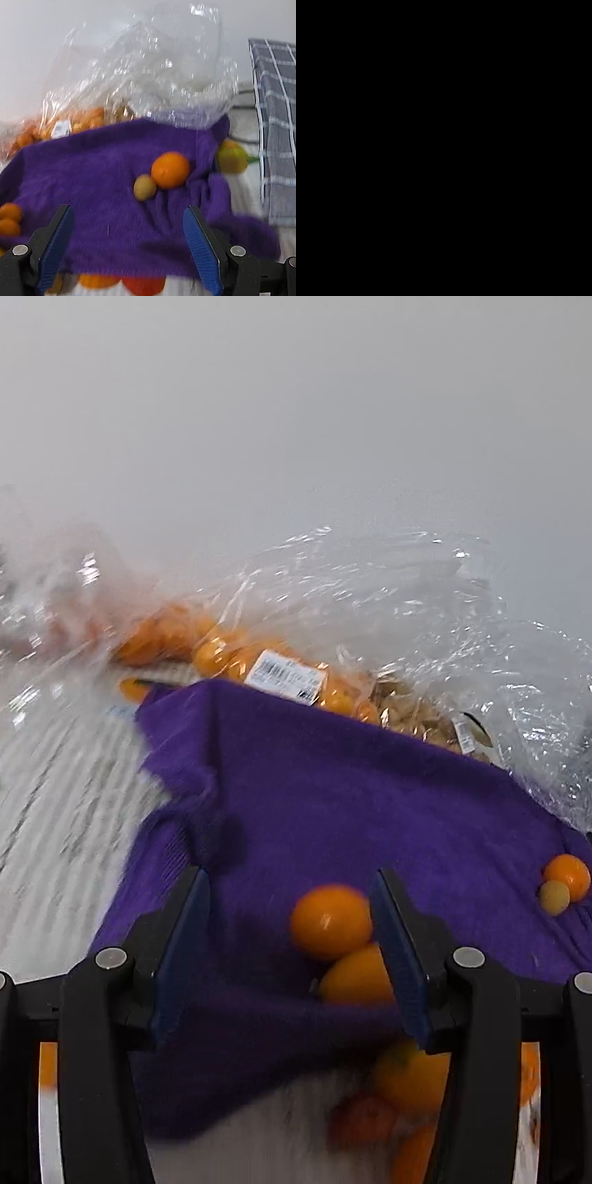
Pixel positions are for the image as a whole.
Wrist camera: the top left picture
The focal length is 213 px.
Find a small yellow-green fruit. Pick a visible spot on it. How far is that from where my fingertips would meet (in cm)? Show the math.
Where the fingertips would meet: at (130, 213), depth ≈ 12.9 cm
Small yellow-green fruit: at (144, 187), depth ≈ 21.1 cm
Ahead = object depth − fingertip depth = 21.1 − 12.9 = 8.2 cm
Right of the fingertips ≈ 1.5 cm
Down from the fingertips ≈ -0.4 cm
Total distance = √(ahead² + right² + down²) = √(8.2² + 1.5² + (-0.4)²) = 8.3 cm
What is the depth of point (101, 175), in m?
0.28
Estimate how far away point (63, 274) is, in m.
0.18
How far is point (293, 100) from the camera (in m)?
0.20
